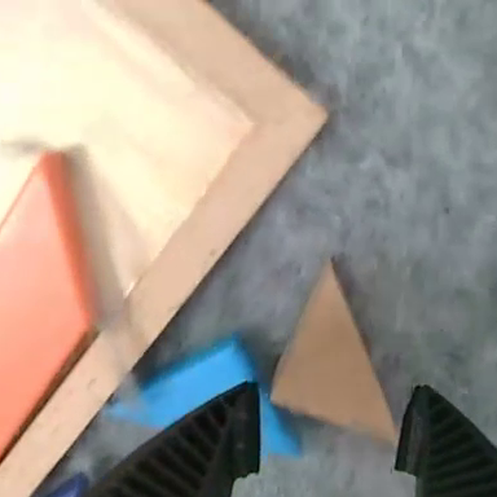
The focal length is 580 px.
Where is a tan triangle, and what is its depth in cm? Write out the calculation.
Position in the image: (328, 382)
Opposite edges: (272, 387), (365, 351)
Apparent size = sqrt((365 - 272)^2 + (387 - 351)^2) = 100 px
Actual size ≈ 2.3 cm
Depth = focal length * actual size / apparent size = 580 * 2.3 / 100 = 13.3 cm
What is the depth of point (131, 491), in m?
0.093
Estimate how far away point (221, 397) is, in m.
0.116
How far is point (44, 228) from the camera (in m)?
0.118
